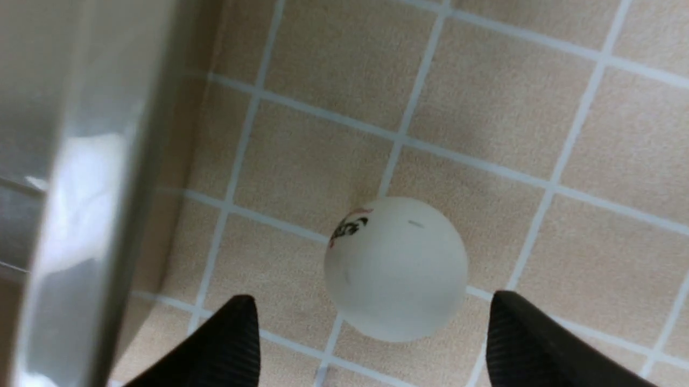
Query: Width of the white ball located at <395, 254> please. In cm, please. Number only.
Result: 3.8
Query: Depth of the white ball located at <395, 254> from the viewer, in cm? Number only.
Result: 11.9
